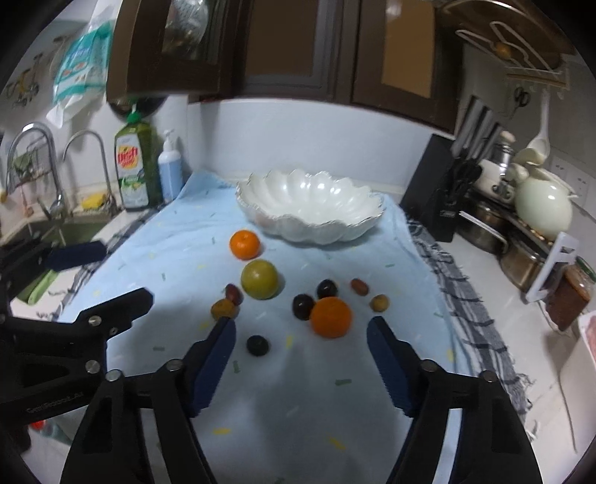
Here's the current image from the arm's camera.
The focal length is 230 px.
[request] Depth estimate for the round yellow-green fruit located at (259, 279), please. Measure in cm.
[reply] 26.1 centimeters
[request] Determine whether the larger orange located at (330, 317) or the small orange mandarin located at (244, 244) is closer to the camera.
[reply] The larger orange
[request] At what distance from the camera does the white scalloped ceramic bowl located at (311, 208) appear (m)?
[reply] 0.504 meters
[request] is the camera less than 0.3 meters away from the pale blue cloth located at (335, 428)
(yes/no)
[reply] Yes
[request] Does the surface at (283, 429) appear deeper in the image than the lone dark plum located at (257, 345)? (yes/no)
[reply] No
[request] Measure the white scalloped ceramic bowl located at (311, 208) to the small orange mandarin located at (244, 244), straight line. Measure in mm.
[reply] 227 millimeters
